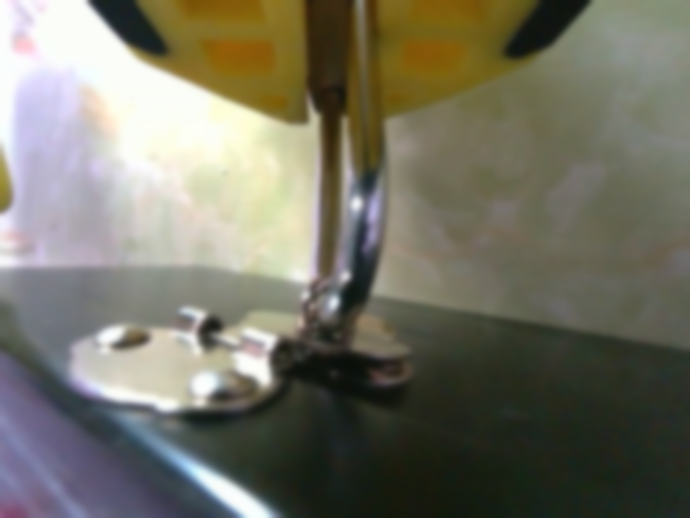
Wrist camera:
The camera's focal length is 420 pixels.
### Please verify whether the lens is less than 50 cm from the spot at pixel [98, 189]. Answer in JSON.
{"result": true}

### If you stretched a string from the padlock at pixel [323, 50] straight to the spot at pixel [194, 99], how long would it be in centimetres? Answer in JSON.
{"result_cm": 11.6}

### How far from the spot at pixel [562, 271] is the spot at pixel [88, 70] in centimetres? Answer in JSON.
{"result_cm": 25.3}

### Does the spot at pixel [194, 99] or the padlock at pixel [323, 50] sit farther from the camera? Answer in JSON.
{"result": "spot at pixel [194, 99]"}

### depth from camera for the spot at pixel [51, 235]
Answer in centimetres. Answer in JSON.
{"result_cm": 25.8}

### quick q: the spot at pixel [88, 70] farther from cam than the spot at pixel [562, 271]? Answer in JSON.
{"result": true}

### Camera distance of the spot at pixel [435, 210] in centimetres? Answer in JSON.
{"result_cm": 10.5}

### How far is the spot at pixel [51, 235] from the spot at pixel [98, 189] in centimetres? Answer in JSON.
{"result_cm": 6.9}

